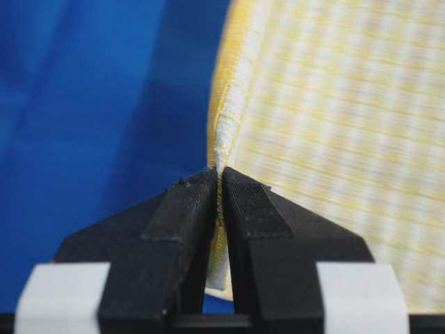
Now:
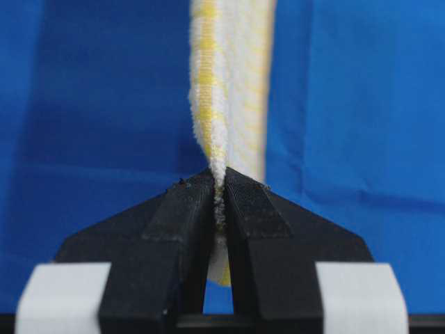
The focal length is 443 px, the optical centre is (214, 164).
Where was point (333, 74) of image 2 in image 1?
out of view
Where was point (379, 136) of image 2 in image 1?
out of view
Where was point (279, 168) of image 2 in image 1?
out of view
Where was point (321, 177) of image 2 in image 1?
out of view
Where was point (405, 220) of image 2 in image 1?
out of view
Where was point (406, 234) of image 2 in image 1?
out of view
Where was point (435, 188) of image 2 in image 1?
out of view
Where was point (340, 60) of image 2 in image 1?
out of view
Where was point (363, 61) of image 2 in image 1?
out of view
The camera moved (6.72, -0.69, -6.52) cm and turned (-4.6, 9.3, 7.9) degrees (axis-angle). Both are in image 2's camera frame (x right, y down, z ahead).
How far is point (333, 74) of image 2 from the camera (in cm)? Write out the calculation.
Same point in image 1: out of view, so can't triangulate
Estimated depth ≈ 30.4 cm
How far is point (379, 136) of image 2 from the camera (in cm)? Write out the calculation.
Same point in image 1: out of view, so can't triangulate
Estimated depth ≈ 30.2 cm
